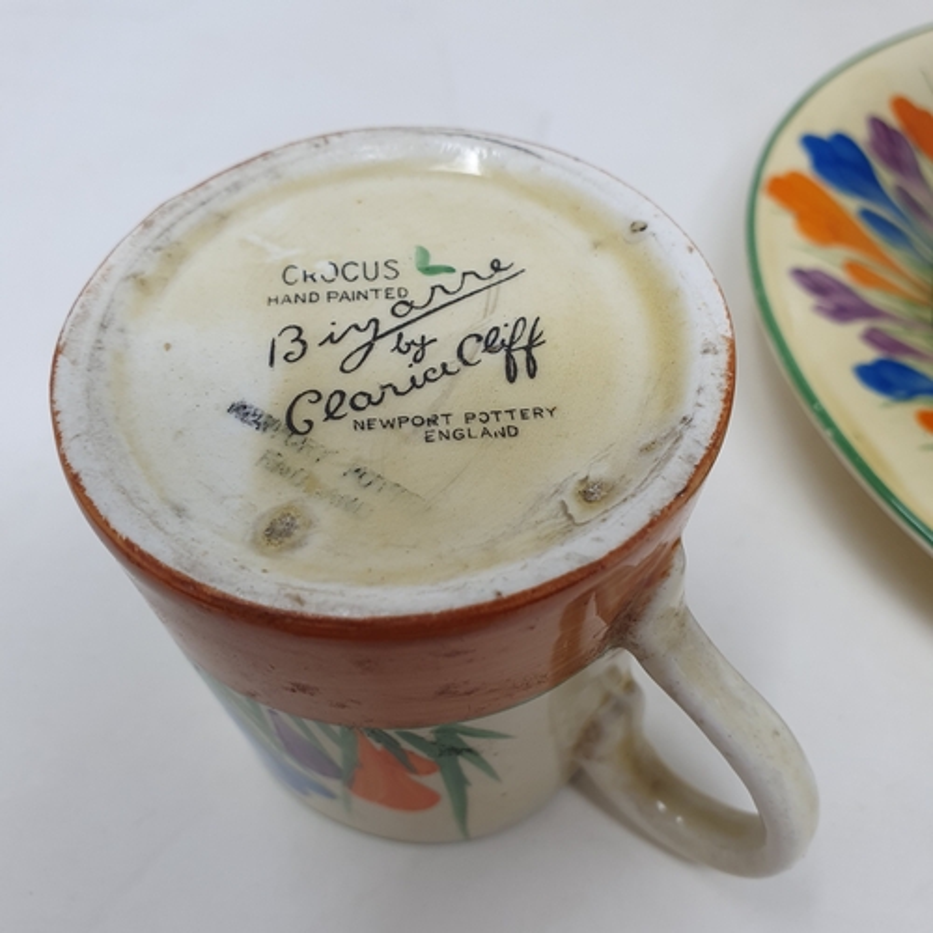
the ceramic cup at column 428, row 484_width ... 8 cm.
3D distance between the ceramic cup at column 428, row 484 and the cup handle at column 723, row 726 ... 3 cm.
